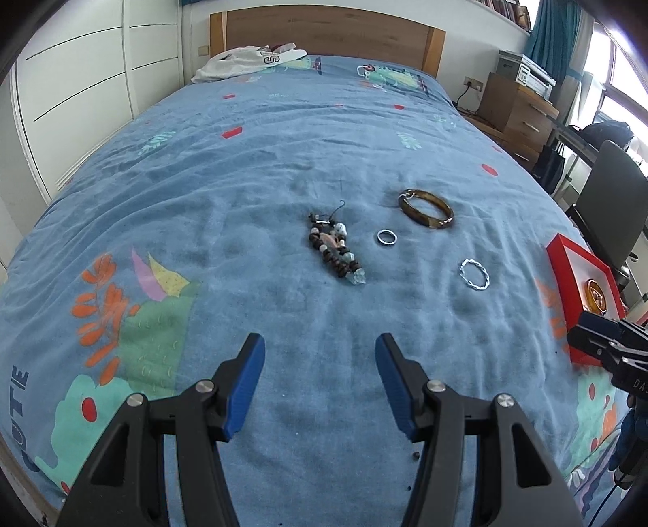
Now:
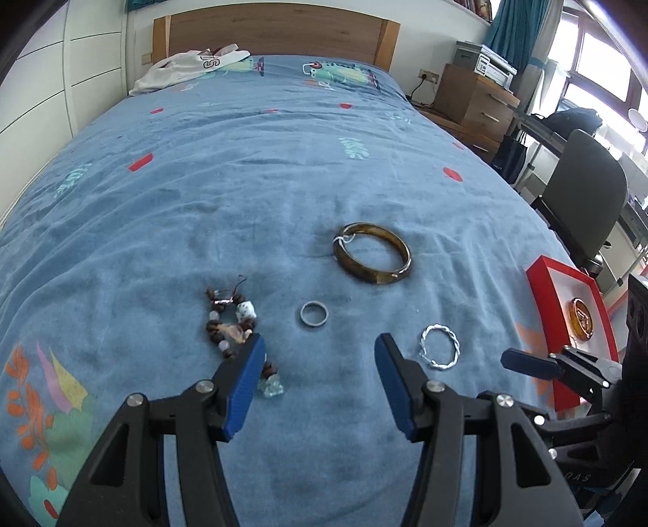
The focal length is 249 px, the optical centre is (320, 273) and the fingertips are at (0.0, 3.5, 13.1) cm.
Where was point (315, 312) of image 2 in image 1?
[387, 236]
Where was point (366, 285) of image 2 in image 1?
[422, 226]
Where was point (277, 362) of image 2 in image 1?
[362, 263]
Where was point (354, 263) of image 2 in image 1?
[414, 210]
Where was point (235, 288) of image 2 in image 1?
[331, 215]
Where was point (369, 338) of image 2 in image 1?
[426, 257]
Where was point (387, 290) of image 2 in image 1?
[436, 231]
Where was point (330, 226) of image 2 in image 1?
[395, 189]
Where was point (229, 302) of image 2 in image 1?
[326, 223]
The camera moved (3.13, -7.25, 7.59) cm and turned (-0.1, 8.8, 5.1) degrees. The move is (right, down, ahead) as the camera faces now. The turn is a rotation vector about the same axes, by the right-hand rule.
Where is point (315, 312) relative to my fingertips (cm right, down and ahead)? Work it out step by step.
In image 1: (387, 236)
Lens distortion: small
Without the rotation = (387, 236) rotated by (0.1, -8.8, -5.1) degrees = (344, 233)
Parallax in y = 233 - 312 = -79 px
Pixels from centre = 233 - 273 = -40 px
Depth = (focal length · move down - pixels from centre · move ahead) / parallax = (249 · (-7.25) - (-40) · 7.59) / (-79) = (-1805.25 - (-303.6)) / (-79) = -1501.65 / (-79) = 19.0 cm
Right of the camera = (x - centre x) · depth / focal length = (315 - 320) · 19.0 / 249 = -0.4 cm
Down from the camera = (y - centre y) · depth / focal length = (312 - 273) · 19.0 / 249 = 3.0 cm
Offset = (right, down, depth) - fingertips = (-0.4, 3.0, 19.0) - (0.0, 3.5, 13.1) = (-0.4, -0.5, 5.9) cm
Between the fingers? no
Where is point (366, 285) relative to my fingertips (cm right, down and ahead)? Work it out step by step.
In image 1: (422, 226)
Lens distortion: too large to triangulate
Estimated depth ≈ 20.4 cm
Right of the camera = (x - centre x) · depth / focal length = (366 - 320) · 20.4 / 249 = 3.8 cm
Down from the camera = (y - centre y) · depth / focal length = (285 - 273) · 20.4 / 249 = 1.0 cm
Offset = (right, down, depth) - fingertips = (3.8, 1.0, 20.4) - (0.0, 3.5, 13.1) = (3.8, -2.5, 7.3) cm
Between the fingers? no
